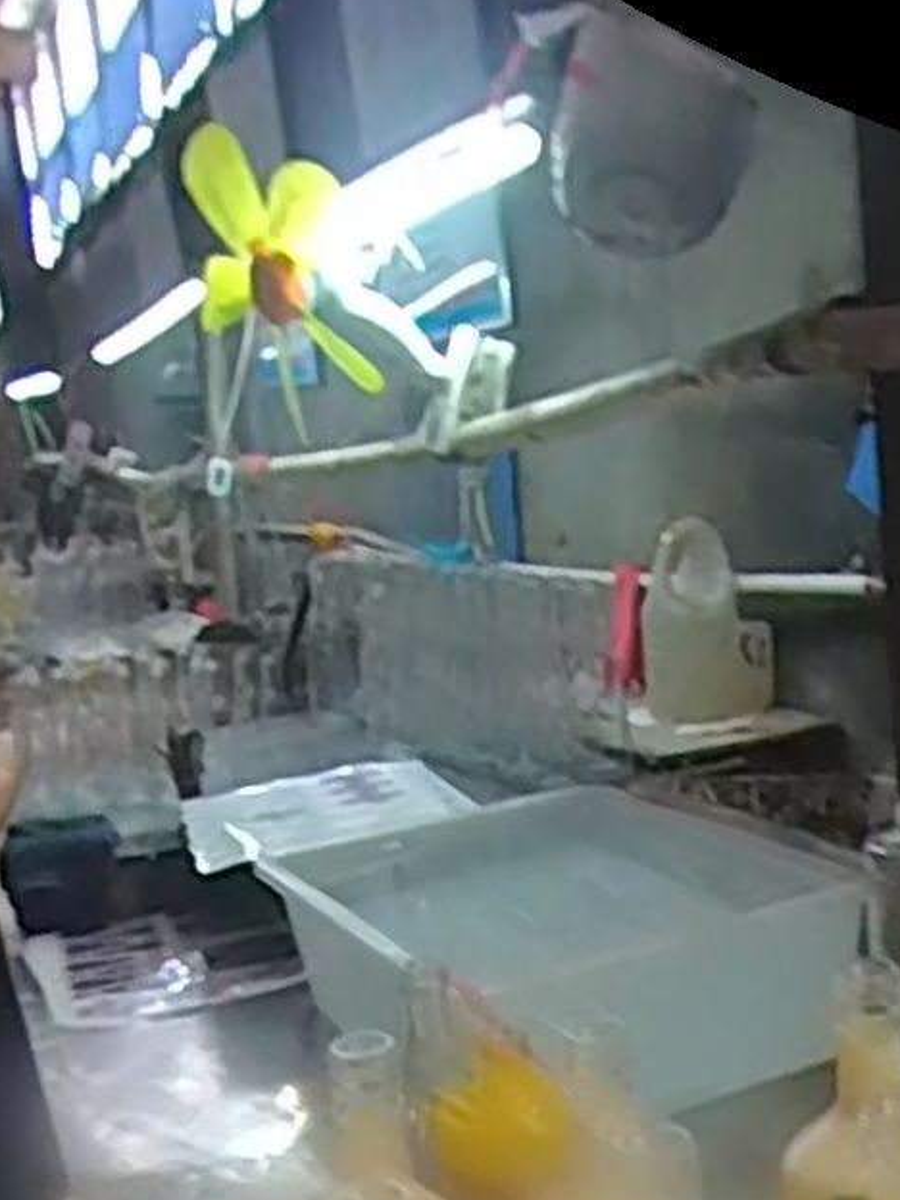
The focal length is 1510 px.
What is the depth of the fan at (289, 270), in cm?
161.8
